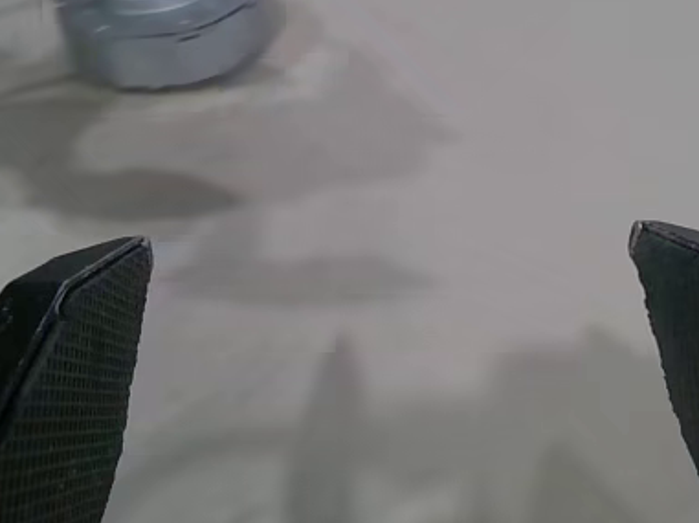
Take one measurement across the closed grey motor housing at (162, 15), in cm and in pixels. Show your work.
Actual span ~ 8.2 cm
Edge pixels: (60, 27), (261, 5)
Span in pixels = sqrt((261 - 60)**2 + (27 - 5)**2) = 202 px
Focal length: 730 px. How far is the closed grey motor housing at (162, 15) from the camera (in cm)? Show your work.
Depth = focal length * actual span / span in pixels = 730 * 8.2 / 202 = 29.6 cm
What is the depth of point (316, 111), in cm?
29.1
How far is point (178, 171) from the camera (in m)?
0.267
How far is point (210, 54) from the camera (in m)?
0.296
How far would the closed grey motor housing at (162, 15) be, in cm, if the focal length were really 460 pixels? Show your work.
Depth = focal length * actual span / span in pixels = 460 * 8.2 / 202 = 18.7 cm
